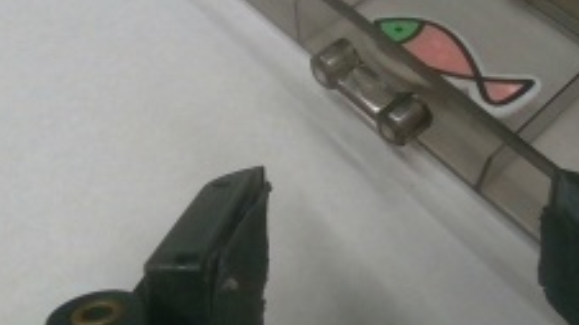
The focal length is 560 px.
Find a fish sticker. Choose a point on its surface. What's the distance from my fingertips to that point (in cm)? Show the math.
Where the fingertips would meet: at (394, 213), depth: about 11.2 cm
Fish sticker: at (503, 93), depth: about 15.8 cm
Forward = object depth - fingertip depth = 15.8 - 11.2 = 4.6 cm
Right of the fingertips: about 3.5 cm
Down from the fingertips: about -3.2 cm
Distance = sqrt(forward^2 + right^2 + down^2) = sqrt(4.6^2 + 3.5^2 + (-3.2)^2) = 6.6 cm
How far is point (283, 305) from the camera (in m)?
0.132
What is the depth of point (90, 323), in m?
0.060
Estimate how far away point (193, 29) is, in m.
0.176
